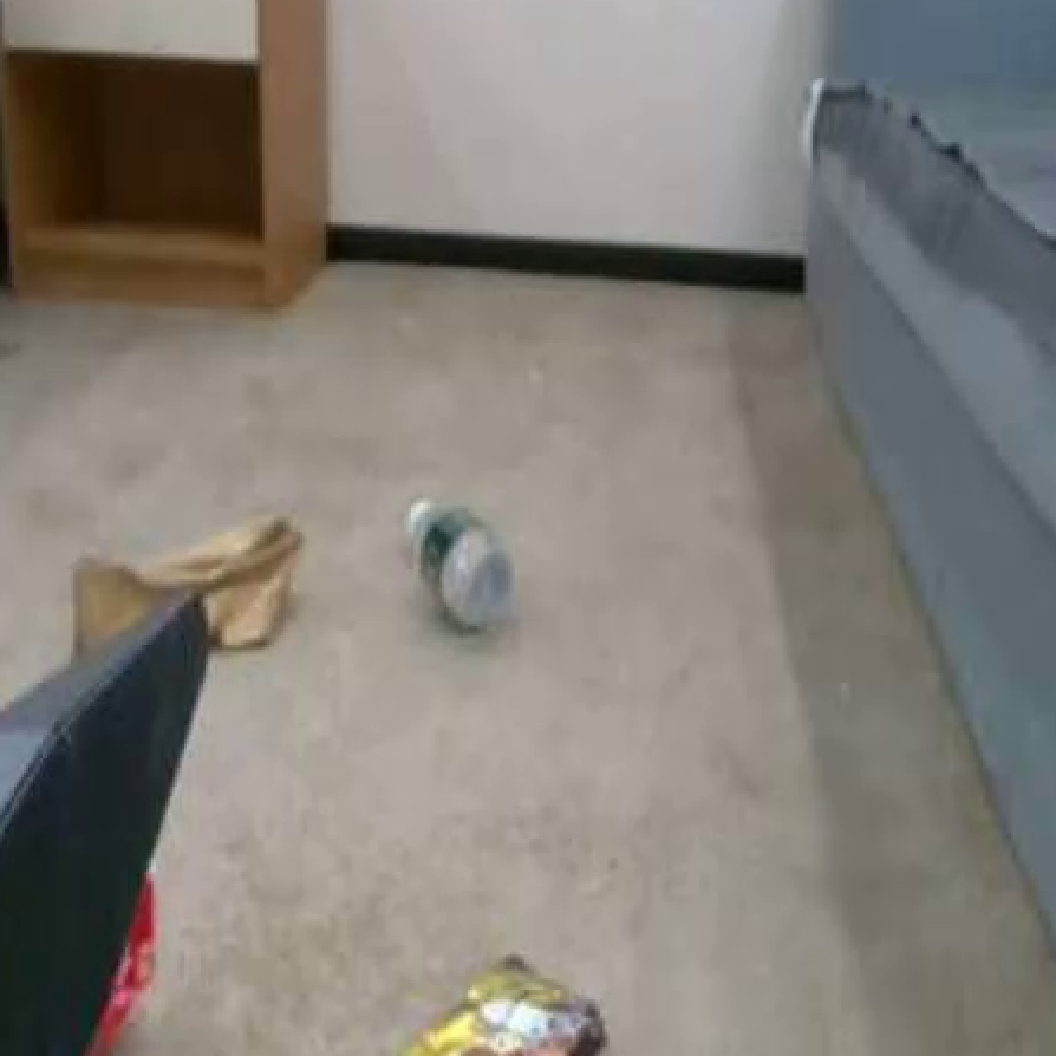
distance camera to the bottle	0.910 m.
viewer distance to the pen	No pen in view.
